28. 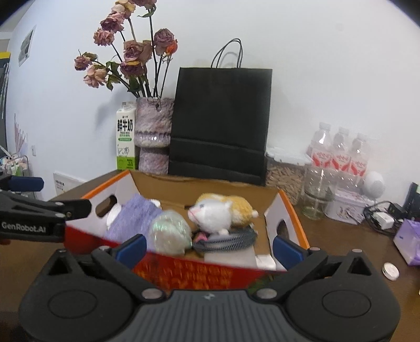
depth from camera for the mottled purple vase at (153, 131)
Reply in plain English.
The camera sees the mottled purple vase at (153, 131) at a depth of 51.3 centimeters.
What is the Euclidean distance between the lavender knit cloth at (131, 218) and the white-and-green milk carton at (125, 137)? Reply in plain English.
The vector from the lavender knit cloth at (131, 218) to the white-and-green milk carton at (125, 137) has a length of 39.4 centimeters.
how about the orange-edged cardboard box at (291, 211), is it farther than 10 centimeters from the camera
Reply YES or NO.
YES.
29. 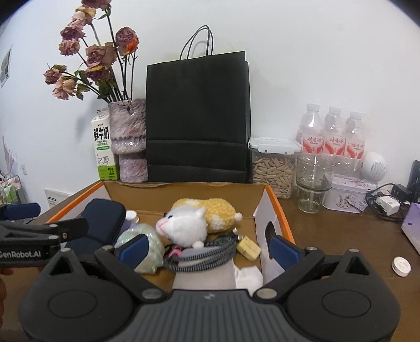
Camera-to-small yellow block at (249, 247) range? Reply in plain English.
In this image, the depth of the small yellow block at (249, 247) is roughly 25.6 centimeters.
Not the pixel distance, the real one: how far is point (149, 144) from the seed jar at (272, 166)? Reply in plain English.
The Euclidean distance from point (149, 144) to the seed jar at (272, 166) measures 30.4 centimeters.
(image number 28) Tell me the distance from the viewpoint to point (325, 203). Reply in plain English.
The range from the camera to point (325, 203) is 40.7 centimeters.
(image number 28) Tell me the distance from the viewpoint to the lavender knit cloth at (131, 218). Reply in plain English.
The photo places the lavender knit cloth at (131, 218) at a depth of 28.7 centimeters.
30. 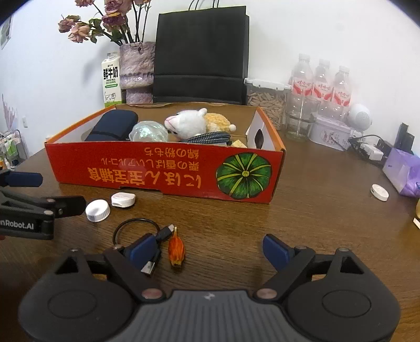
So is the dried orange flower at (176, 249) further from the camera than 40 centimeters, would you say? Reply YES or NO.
NO.
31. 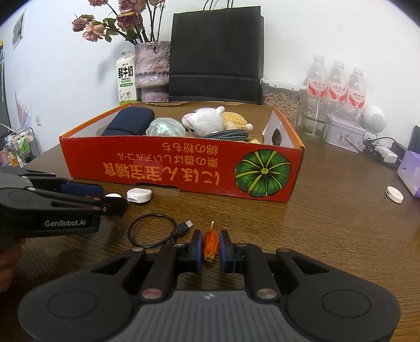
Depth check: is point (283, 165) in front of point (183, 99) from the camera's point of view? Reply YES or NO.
YES.
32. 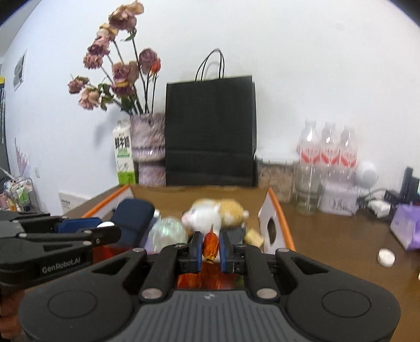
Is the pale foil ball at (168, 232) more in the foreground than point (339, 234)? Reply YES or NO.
YES.
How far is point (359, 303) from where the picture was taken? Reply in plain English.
Judging by eye, point (359, 303) is 4.0 centimeters from the camera.
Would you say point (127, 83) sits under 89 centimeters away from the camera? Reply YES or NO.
YES.
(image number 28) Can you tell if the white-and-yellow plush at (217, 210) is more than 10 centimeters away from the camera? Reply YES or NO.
YES.
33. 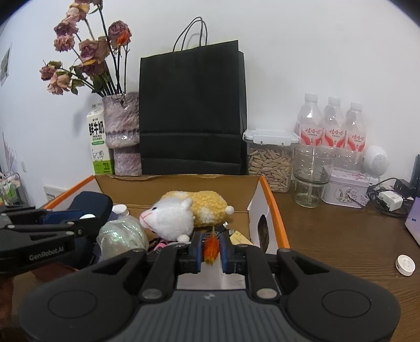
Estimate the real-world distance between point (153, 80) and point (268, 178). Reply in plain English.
Taking depth into account, point (153, 80) and point (268, 178) are 34.8 centimeters apart.
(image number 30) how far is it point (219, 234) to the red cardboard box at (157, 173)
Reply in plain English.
Going straight from point (219, 234) to the red cardboard box at (157, 173) covers 9.5 centimeters.
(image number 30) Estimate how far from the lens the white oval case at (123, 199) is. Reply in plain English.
Relative to the camera, the white oval case at (123, 199) sits at a depth of 20.2 centimeters.
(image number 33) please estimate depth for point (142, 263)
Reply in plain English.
The distance between the lens and point (142, 263) is 7.9 centimeters.
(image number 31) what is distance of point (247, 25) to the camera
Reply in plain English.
The distance between the lens and point (247, 25) is 33.7 centimeters.
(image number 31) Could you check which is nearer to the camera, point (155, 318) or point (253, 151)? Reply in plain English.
When point (155, 318) and point (253, 151) are compared by distance to the camera, the closer is point (155, 318).
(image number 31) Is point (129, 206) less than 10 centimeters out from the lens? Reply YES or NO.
NO.
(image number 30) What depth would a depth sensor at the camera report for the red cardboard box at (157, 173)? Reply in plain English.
Judging by eye, the red cardboard box at (157, 173) is 21.4 centimeters from the camera.
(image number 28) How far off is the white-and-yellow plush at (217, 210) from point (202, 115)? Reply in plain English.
Measured in 3D, the distance from point (202, 115) to the white-and-yellow plush at (217, 210) is 29.9 centimeters.
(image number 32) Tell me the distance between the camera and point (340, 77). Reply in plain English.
The z-distance from the camera to point (340, 77) is 41.1 centimeters.
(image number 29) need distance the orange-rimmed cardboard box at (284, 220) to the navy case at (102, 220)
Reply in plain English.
The distance from the orange-rimmed cardboard box at (284, 220) to the navy case at (102, 220) is 24.1 centimeters.
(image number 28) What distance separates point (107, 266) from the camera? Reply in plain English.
From where the picture was taken, point (107, 266) is about 6.9 centimeters away.
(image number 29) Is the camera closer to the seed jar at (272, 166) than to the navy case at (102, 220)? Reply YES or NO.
NO.
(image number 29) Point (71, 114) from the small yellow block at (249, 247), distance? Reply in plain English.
In the real scene, point (71, 114) and the small yellow block at (249, 247) are separated by 87.9 centimeters, point to point.
